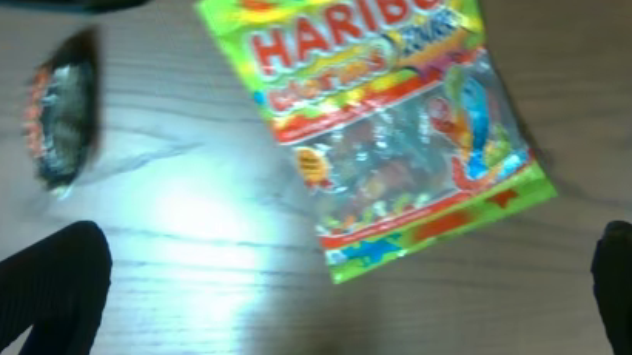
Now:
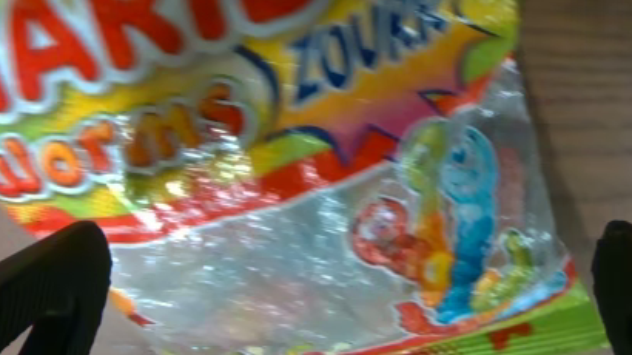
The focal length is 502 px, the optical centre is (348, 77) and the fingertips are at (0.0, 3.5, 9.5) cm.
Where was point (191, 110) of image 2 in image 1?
[366, 59]
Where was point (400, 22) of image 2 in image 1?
[438, 25]
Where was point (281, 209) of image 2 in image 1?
[398, 103]
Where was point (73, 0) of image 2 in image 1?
[320, 22]
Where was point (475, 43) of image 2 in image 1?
[468, 36]
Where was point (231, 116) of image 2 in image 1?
[380, 61]
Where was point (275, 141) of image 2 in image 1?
[396, 72]
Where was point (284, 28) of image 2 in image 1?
[398, 27]
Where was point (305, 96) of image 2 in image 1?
[407, 54]
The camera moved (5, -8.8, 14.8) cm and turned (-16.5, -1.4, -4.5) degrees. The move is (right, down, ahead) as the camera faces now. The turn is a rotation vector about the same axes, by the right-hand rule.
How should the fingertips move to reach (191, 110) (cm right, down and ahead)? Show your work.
Same point in image 1: (366, 59)
Lens distortion: small
Corrected for the turn = (366, 59) rotated by (16.5, 1.4, 4.5) degrees = (387, -89)
Parallax in y = -89 - 110 = -199 px
Pixels from centre = -89 - 77 = -166 px
Depth = (focal length · move down - pixels from centre · move ahead) / parallax = (502 · (-8.8) - (-166) · 14.8) / (-199) = (-4417.6 - (-2456.8)) / (-199) = -1960.8 / (-199) = 9.9 cm
Right of the camera = (x - centre x) · depth / focal length = (191 - 348) · 9.9 / 502 = -3.1 cm
Down from the camera = (y - centre y) · depth / focal length = (110 - 77) · 9.9 / 502 = 0.7 cm
From the fingertips = (right, down, depth) - fingertips = (-3.1, 0.7, 9.9) - (0.0, 3.5, 9.5) = (-3.1, -2.8, 0.4) cm
Is that point where the fingertips would close? no
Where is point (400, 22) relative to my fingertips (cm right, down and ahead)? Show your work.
Same point in image 1: (438, 25)
Lens distortion: small
Corrected for the turn = (438, 25) rotated by (16.5, 1.4, 4.5) degrees = (468, -122)
Parallax in y = -122 - 22 = -144 px
Pixels from centre = -122 - 77 = -199 px
Depth = (focal length · move down - pixels from centre · move ahead) / parallax = (502 · (-8.8) - (-199) · 14.8) / (-144) = (-4417.6 - (-2945.2)) / (-144) = -1472.4 / (-144) = 10.2 cm
Right of the camera = (x - centre x) · depth / focal length = (400 - 348) · 10.2 / 502 = 1.1 cm
Down from the camera = (y - centre y) · depth / focal length = (22 - 77) · 10.2 / 502 = -1.1 cm
From the fingertips = (right, down, depth) - fingertips = (1.1, -1.1, 10.2) - (0.0, 3.5, 9.5) = (1.1, -4.6, 0.7) cm
Is that point where the fingertips would close? no
